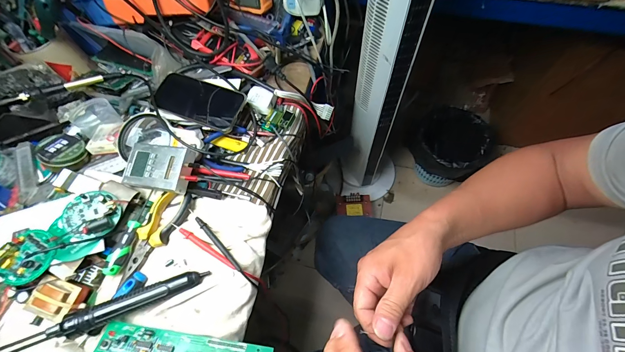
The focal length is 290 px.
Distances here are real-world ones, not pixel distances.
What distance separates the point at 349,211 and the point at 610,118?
2.893 ft

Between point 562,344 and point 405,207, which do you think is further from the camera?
point 405,207

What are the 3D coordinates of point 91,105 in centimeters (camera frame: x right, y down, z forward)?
(-42.1, -13.3, 55.6)

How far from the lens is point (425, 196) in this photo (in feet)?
3.895

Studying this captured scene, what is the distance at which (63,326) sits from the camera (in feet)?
1.173

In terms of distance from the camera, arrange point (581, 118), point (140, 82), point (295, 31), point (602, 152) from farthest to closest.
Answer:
point (581, 118), point (295, 31), point (140, 82), point (602, 152)

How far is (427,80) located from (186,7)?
3.564 feet

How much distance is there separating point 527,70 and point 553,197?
1055 millimetres

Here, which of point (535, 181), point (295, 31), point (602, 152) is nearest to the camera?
point (602, 152)

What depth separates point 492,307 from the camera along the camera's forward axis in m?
0.334

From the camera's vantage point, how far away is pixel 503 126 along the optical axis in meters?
1.099

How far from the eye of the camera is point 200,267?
425 millimetres

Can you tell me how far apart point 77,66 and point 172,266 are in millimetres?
446

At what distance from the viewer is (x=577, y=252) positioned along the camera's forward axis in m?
0.358

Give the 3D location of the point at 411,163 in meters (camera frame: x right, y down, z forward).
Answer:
(0.413, -0.050, 1.223)

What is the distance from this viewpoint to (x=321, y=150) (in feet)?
2.691

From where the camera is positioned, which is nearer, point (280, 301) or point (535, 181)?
point (535, 181)

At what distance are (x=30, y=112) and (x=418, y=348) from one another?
0.728m

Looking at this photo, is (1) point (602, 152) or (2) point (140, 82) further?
(2) point (140, 82)

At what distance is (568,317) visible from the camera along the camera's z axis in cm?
26.0

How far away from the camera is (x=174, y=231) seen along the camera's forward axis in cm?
44.3

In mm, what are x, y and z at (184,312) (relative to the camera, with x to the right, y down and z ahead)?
(-173, 185, 396)

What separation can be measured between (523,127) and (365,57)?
0.763 m
